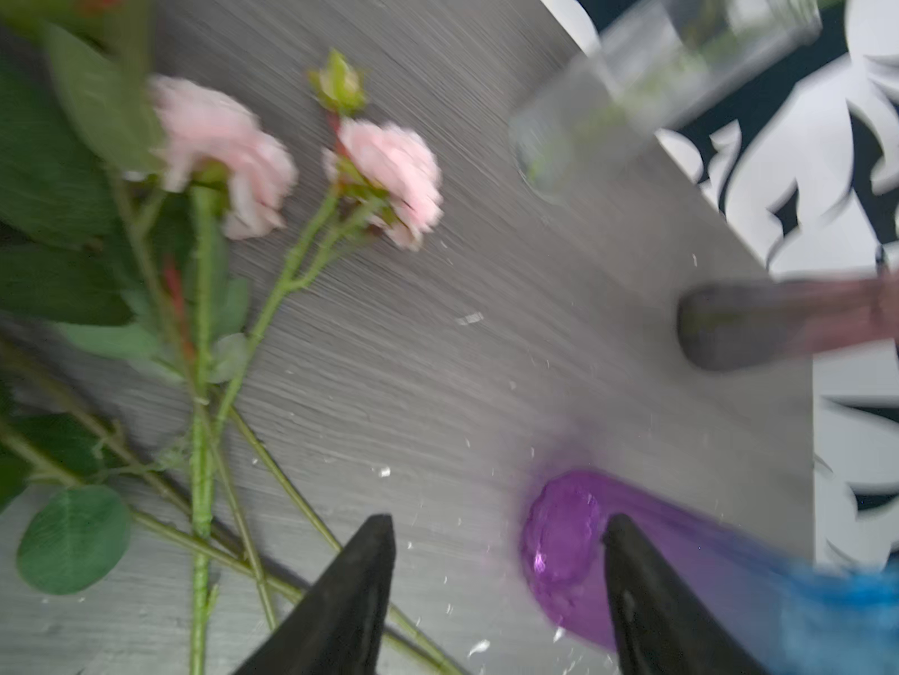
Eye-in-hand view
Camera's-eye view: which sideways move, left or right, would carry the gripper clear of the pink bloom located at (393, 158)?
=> right
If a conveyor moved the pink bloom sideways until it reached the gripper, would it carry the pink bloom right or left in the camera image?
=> right
